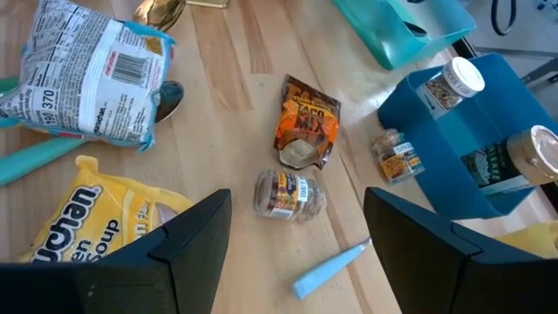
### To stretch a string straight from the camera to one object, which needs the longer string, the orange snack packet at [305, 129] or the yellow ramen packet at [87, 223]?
the orange snack packet

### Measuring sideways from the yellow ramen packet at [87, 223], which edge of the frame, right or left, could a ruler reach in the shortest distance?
left

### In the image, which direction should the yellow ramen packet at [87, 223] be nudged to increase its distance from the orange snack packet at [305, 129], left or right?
left

